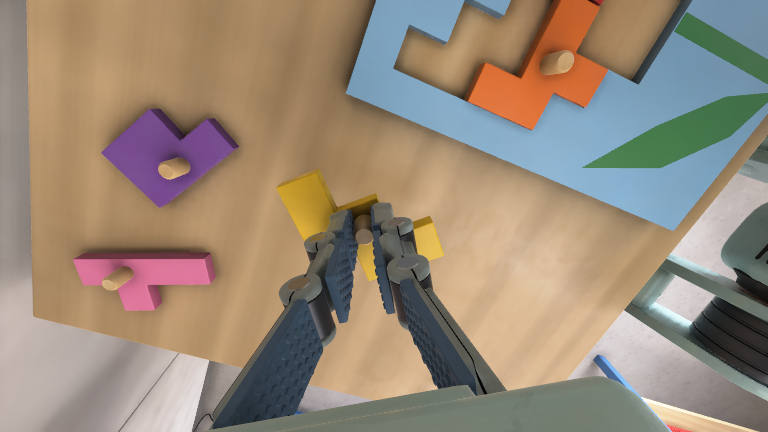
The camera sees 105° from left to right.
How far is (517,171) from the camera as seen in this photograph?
254 mm

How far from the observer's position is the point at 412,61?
0.21m

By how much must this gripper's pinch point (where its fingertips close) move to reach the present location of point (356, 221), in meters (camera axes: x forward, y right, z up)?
(0.013, -0.005, 0.009)

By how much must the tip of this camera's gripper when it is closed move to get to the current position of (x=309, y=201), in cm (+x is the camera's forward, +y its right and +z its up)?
(1.4, -3.4, 2.2)

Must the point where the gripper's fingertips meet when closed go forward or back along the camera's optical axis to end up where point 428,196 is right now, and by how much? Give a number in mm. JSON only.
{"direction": "forward", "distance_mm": 89}

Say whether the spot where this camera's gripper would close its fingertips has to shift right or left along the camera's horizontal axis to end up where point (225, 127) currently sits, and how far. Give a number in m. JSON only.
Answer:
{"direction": "left", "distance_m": 0.112}

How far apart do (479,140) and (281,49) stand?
15.9 centimetres

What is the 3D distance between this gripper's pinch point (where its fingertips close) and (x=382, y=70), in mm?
118

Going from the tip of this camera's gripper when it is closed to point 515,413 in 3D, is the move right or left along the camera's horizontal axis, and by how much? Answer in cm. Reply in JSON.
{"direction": "right", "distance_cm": 2.9}

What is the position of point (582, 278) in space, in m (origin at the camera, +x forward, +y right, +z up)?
(0.296, 0.197, -0.062)

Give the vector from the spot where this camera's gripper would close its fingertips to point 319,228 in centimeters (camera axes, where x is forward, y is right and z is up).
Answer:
(2.0, -3.0, 0.5)

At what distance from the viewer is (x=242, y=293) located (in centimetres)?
28.8

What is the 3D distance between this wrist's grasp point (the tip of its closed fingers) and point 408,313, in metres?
0.08

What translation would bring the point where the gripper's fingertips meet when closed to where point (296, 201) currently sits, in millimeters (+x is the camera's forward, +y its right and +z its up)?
(13, -42, 21)

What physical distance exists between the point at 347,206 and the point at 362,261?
0.04 metres

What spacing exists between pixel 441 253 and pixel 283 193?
10.9 cm

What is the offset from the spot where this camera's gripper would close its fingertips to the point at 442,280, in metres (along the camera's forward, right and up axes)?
(0.121, 0.069, -0.050)

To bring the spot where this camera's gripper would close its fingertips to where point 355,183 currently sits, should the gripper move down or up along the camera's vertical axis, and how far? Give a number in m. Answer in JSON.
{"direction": "up", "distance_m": 0.040}

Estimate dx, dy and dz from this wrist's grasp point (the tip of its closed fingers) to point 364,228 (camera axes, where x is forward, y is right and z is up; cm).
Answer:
(0.1, 0.0, 0.5)

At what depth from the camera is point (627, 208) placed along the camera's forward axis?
0.25 meters
